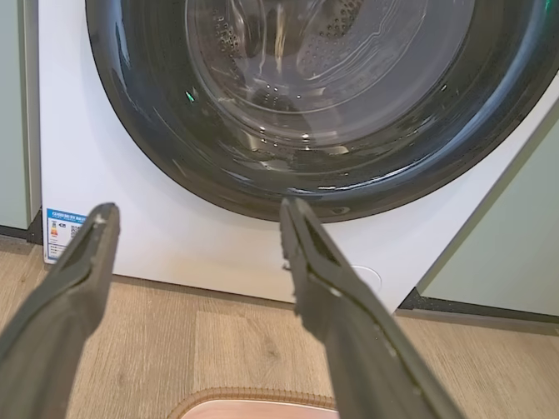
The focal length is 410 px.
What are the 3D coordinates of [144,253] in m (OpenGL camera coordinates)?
(-0.208, -0.070, -0.619)

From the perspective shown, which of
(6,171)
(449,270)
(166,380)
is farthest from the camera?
(449,270)

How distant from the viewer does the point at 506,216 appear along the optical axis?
0.670m

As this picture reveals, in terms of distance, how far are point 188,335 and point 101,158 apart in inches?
12.27

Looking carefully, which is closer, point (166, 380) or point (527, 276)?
point (166, 380)

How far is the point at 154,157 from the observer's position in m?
0.470

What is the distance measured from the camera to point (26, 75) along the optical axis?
0.420m

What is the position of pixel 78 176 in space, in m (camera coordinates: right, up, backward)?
(-0.266, 0.042, -0.510)

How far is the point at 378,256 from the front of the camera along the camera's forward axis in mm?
672

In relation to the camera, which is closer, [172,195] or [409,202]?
[172,195]

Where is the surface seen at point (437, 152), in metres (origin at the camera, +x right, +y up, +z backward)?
(0.185, 0.069, -0.514)

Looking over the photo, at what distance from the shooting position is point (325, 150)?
514 mm

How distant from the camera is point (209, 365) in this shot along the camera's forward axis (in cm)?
62.4

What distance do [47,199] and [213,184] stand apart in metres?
0.245

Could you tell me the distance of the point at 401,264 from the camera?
2.265 feet

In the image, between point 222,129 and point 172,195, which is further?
point 172,195

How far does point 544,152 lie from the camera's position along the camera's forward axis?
59.7 centimetres

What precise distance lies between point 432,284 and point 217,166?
0.458 meters

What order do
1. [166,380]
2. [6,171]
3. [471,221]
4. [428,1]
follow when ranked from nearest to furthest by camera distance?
[428,1]
[6,171]
[166,380]
[471,221]

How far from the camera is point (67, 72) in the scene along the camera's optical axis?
16.36 inches

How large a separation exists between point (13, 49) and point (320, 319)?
478 millimetres

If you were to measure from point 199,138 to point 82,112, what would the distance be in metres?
0.145

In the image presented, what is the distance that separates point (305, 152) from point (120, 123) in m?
0.229
